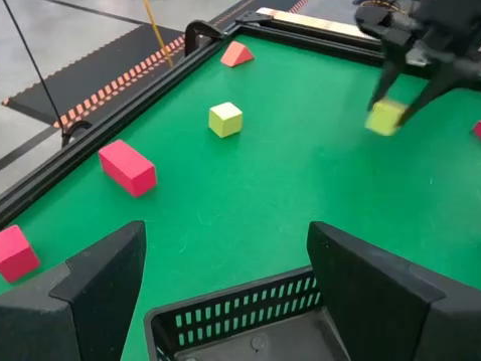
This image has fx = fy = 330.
> How far off are the gripper fingertips from the pink block at column 127, row 165 (inches)? Leave out the unit.
9.9
